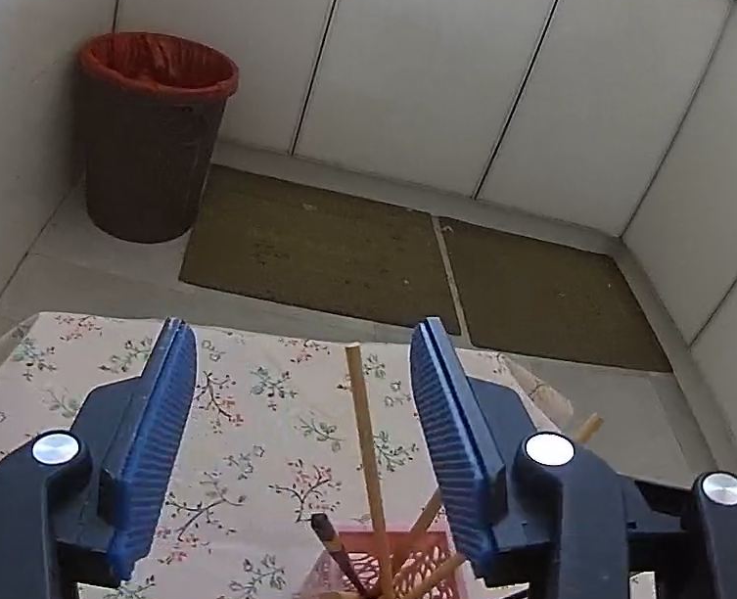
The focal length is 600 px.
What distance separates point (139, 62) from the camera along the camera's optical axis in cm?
94.9

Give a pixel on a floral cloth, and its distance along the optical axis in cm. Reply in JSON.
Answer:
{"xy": [201, 488], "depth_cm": 42.4}

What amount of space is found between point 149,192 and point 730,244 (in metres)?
1.067

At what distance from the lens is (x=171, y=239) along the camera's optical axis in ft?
3.354

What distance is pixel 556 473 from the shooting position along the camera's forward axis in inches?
3.13

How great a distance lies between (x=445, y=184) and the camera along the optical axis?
1.277m

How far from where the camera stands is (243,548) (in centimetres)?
40.1

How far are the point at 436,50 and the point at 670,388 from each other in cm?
83.3

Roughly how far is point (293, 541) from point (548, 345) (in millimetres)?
820

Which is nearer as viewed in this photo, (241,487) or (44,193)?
(241,487)

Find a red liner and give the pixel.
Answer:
(164,67)

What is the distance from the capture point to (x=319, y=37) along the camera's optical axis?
1.039 metres

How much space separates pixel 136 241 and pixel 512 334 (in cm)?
70.5

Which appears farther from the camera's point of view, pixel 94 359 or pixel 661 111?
pixel 661 111

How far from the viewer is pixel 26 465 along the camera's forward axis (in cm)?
7.2

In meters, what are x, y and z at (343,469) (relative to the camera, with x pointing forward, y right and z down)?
(0.476, -0.018, 0.138)

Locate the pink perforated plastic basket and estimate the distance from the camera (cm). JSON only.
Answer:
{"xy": [387, 596], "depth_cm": 32.5}

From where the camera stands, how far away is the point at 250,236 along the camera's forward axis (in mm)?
1101

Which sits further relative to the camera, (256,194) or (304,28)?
(256,194)

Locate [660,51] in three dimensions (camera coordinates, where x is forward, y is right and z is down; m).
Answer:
(1.078, 0.623, -0.483)
